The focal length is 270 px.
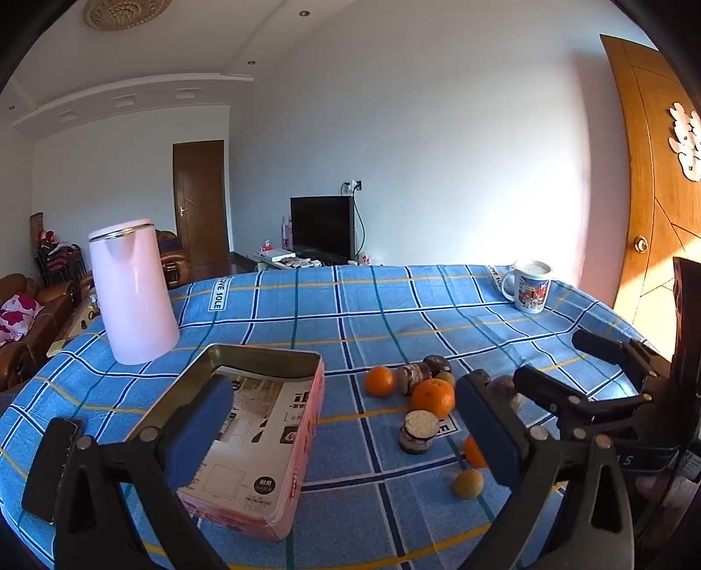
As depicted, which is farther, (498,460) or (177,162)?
(177,162)

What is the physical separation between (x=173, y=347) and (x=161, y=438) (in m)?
0.386

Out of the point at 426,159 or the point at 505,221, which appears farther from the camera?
the point at 426,159

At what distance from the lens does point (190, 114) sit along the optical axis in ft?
9.684

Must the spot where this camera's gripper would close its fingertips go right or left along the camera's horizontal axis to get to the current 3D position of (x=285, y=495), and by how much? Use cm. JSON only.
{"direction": "left", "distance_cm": 3.8}

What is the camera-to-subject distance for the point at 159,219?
323.2 cm

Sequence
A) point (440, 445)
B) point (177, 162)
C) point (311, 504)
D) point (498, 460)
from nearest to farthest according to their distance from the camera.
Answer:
point (498, 460) → point (311, 504) → point (440, 445) → point (177, 162)

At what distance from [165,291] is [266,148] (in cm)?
293.0

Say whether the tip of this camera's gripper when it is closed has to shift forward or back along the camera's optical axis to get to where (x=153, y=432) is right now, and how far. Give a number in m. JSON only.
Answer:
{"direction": "back", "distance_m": 0.067}

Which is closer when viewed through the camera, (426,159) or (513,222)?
(513,222)

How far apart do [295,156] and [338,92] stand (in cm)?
80.4

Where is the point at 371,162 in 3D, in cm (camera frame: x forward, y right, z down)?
(162.2, 19.1, -92.0)

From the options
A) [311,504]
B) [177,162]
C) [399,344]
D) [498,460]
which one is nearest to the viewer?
[498,460]

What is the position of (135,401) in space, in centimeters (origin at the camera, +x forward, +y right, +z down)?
(24.4, -26.1, 12.7)

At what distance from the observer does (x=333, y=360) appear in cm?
35.6

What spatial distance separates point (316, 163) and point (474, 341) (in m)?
2.112

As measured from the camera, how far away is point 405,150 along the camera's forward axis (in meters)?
1.398

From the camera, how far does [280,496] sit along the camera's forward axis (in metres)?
0.136

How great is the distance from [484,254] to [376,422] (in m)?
1.251

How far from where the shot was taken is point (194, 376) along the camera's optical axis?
0.269m

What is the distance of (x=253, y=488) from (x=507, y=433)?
0.659 ft

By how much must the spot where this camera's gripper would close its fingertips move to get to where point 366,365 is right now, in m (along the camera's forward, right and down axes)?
(0.213, 0.031, 0.050)

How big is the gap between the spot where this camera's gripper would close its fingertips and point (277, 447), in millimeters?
148

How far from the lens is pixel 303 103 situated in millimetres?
1966

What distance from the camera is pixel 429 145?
127.0 cm

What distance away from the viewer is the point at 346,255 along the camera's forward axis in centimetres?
180.1

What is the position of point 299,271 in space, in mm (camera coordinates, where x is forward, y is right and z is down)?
(538, -90, -59)
